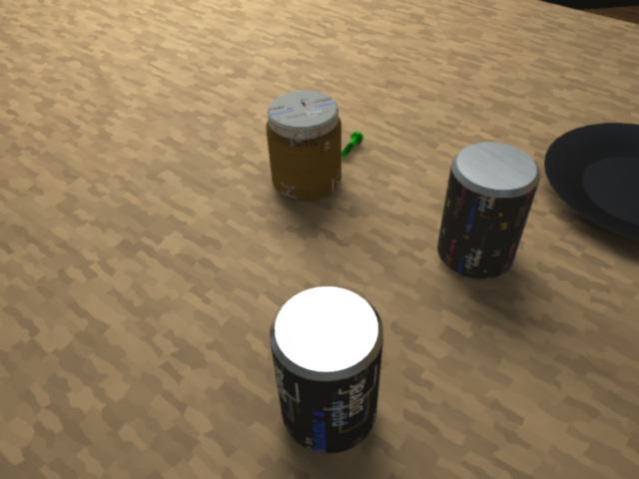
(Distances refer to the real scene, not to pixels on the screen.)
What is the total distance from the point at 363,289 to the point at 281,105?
0.688 ft

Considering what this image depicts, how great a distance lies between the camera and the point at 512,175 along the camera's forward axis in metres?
0.463

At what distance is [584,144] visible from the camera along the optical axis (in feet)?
2.137

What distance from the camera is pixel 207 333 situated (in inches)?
19.37

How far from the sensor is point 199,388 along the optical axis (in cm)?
45.4

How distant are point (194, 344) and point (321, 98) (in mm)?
282

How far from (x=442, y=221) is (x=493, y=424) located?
186 mm

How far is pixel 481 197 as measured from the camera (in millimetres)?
456

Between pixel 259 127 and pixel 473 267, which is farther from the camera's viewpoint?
pixel 259 127

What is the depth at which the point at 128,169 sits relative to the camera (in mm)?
664

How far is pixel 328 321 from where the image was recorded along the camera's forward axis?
362 mm

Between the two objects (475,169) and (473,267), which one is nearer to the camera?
(475,169)

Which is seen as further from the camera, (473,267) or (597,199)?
(597,199)

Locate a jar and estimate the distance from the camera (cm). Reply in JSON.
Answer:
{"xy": [305, 145], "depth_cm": 55.7}

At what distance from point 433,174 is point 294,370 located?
369mm

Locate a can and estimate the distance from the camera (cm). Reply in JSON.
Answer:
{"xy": [486, 209], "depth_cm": 46.2}

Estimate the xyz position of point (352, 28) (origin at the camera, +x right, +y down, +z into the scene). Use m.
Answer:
(0.055, -0.347, 0.916)

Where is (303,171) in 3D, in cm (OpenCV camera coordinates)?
(-1.7, -7.1, 57.8)

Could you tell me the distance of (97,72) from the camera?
83.5cm
